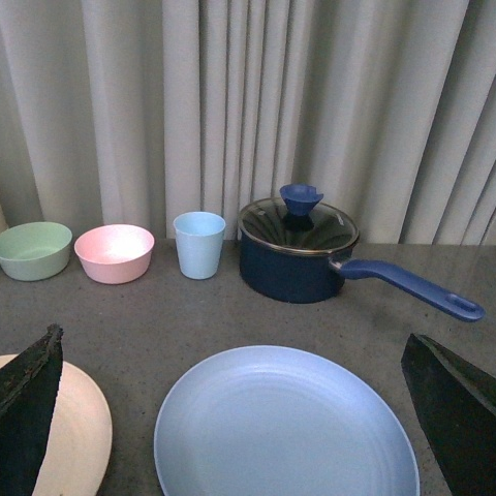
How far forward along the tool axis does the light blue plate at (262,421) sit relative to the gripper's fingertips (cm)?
19
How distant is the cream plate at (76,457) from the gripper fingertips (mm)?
317
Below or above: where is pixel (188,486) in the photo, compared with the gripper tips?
below
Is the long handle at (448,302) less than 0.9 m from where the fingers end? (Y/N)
Y
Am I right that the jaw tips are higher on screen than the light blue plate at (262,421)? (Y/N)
Y
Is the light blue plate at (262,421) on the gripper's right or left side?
right
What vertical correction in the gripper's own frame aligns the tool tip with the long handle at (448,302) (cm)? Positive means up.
-19
